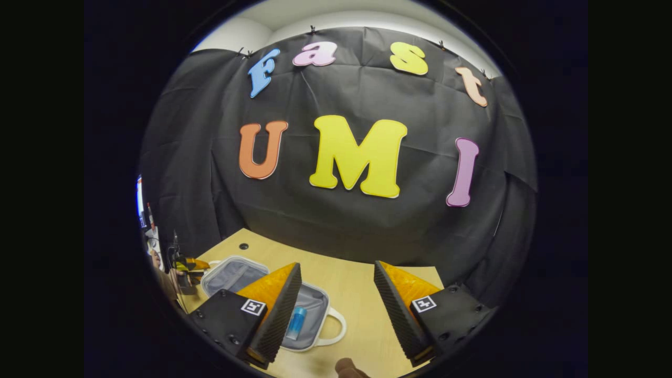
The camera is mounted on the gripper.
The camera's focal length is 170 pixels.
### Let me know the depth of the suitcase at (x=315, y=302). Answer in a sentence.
The distance between the lens and the suitcase at (x=315, y=302) is 46.3 cm.

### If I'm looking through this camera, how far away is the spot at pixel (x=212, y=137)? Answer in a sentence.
The camera is separated from the spot at pixel (x=212, y=137) by 77.0 cm.

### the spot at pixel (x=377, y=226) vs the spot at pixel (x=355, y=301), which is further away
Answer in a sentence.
Of the spot at pixel (x=377, y=226) and the spot at pixel (x=355, y=301), the more distant from the viewpoint is the spot at pixel (x=377, y=226).

